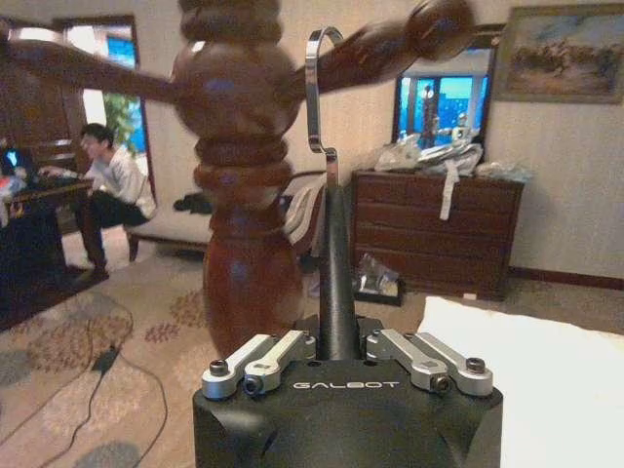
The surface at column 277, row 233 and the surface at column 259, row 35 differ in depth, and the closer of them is the surface at column 259, row 35.
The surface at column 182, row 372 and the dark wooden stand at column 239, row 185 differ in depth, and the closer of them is the dark wooden stand at column 239, row 185.
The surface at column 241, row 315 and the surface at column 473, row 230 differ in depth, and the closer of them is the surface at column 241, row 315.
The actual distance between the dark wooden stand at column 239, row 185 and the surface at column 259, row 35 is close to 4 inches.
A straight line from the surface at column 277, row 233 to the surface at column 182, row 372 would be 78 inches long.
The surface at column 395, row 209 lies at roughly 113 inches from the camera.
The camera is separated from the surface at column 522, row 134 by 115 inches.
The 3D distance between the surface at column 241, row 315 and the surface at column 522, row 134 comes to 127 inches.
